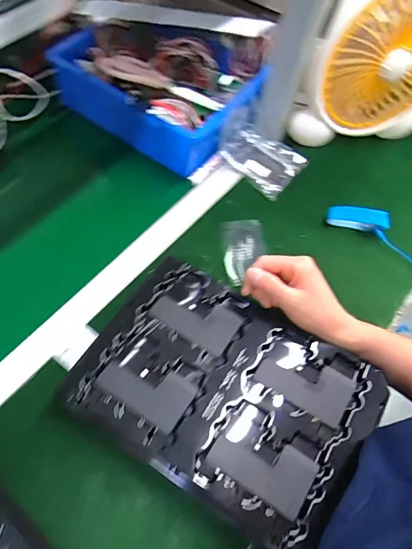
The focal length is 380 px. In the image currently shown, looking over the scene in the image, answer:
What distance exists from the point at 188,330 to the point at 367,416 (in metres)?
0.203

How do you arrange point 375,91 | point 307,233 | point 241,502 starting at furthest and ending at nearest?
point 375,91, point 307,233, point 241,502

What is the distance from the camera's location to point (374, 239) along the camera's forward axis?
58.2 cm

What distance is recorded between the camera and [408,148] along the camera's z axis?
70.3 cm

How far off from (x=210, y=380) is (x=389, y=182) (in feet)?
1.459

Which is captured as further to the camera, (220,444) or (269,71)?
(269,71)

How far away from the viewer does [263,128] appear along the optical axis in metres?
0.634

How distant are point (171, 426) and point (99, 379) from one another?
89 millimetres

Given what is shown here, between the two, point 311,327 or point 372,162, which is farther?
point 372,162

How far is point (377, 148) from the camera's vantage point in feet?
2.270

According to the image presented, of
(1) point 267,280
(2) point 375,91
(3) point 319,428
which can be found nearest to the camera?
(3) point 319,428

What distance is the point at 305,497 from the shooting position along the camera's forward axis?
35.2cm

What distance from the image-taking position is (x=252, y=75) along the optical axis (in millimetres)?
620

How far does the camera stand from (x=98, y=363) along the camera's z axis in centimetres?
39.5

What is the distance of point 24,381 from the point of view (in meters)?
0.418

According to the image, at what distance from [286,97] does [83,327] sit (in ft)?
1.496

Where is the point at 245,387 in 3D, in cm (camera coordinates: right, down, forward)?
(4.1, 12.1, 40.4)

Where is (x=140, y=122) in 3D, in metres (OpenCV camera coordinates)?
(-0.098, -0.216, 0.577)

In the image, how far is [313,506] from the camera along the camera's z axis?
13.38 inches

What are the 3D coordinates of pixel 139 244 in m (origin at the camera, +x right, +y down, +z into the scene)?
(-0.098, -0.041, 0.556)

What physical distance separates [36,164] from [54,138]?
5.4 cm

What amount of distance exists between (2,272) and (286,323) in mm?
397

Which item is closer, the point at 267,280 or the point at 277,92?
the point at 267,280
